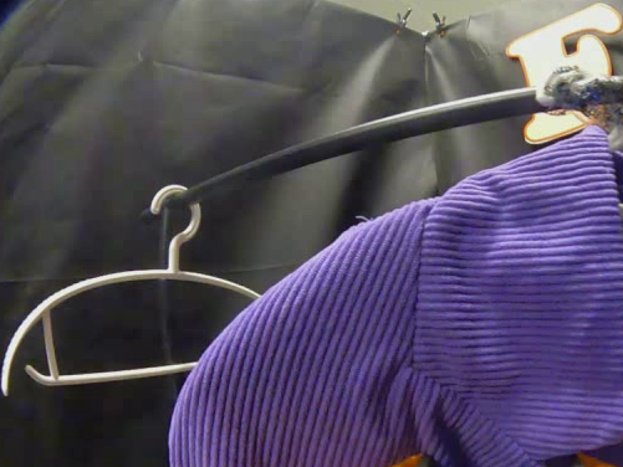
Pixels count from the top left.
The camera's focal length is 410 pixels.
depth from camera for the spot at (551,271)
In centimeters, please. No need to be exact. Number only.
9
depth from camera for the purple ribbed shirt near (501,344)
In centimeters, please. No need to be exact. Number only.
10
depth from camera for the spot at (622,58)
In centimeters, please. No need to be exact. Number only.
46
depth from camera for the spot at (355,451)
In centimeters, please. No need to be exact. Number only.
11
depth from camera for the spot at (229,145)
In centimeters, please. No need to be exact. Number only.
66
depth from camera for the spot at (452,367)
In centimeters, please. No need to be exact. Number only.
10
